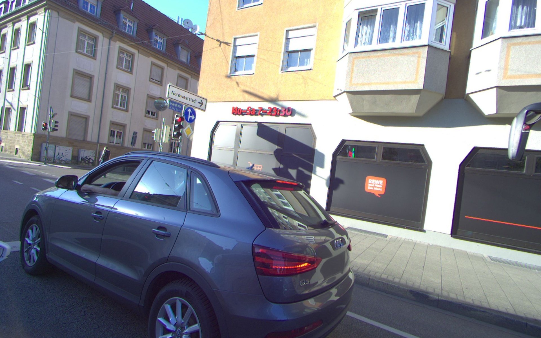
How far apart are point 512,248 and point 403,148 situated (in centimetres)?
364

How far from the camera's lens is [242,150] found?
1142 cm

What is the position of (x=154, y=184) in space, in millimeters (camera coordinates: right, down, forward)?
(-1155, 71, 2735)

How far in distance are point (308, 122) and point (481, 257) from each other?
6239 millimetres

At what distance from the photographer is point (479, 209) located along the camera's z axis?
24.7 feet

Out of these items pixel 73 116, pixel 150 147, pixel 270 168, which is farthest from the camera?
pixel 150 147

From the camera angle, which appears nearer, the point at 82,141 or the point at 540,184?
the point at 540,184

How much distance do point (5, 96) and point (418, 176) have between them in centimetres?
3300

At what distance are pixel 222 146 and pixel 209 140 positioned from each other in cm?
77

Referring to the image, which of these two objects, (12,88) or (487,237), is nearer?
(487,237)

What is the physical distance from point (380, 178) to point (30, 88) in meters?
26.5

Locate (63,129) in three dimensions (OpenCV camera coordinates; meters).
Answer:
(-16.83, -3.66, 22.48)

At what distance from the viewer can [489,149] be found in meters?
7.45

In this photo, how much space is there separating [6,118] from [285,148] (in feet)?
91.6

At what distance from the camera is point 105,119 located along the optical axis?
2502 centimetres

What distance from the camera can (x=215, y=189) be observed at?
2118mm

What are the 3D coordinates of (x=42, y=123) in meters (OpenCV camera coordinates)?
(-17.58, -3.90, 21.28)

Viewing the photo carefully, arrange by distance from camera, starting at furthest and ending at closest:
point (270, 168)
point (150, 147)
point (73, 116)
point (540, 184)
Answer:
point (150, 147), point (73, 116), point (270, 168), point (540, 184)

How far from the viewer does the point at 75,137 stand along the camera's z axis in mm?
23483

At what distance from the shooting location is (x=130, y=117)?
2703 cm

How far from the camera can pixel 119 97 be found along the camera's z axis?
86.0ft

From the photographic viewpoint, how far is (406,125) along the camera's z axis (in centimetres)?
843

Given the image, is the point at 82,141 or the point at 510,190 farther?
the point at 82,141
